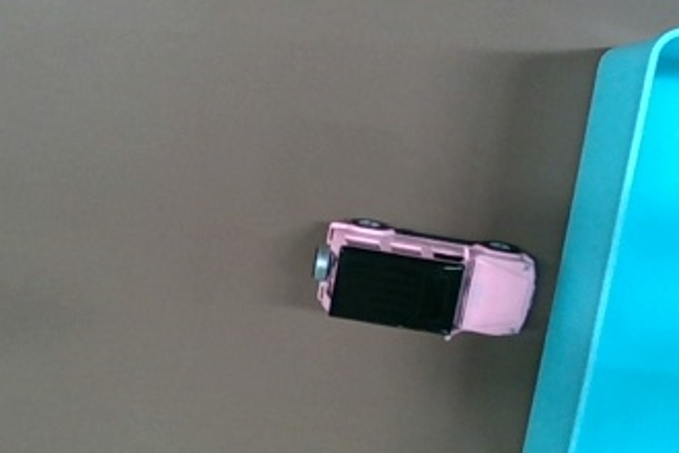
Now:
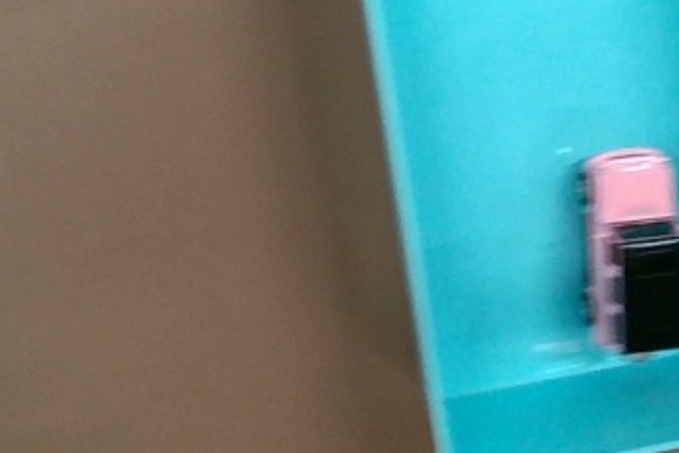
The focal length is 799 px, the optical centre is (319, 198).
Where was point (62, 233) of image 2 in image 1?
[215, 232]
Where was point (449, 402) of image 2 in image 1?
out of view
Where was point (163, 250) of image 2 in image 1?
[308, 279]
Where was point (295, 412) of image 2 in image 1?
out of view
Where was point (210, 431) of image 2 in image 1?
out of view
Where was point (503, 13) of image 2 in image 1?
out of view
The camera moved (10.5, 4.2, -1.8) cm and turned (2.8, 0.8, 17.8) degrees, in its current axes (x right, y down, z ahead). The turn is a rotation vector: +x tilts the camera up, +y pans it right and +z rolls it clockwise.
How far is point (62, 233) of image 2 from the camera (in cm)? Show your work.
Same point in image 1: (215, 232)
Lens distortion: small
With the camera's turn undone = (215, 232) rotated by (-2.8, -0.8, -17.8) degrees = (225, 303)
Parallax in x = 225 − 62 = 163 px
Pixels from centre = 225 − 319 = -94 px
Depth = (focal length × move right − pixels from centre × move ahead) / parallax = (799 × 10.5 − (-94) × (-1.8)) / 163 = (8389.5 − 169.2) / 163 = 8220.3 / 163 = 50.4 cm
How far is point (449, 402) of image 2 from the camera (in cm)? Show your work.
Same point in image 1: out of view, so can't triangulate
Depth by eye ≈ 52.9 cm
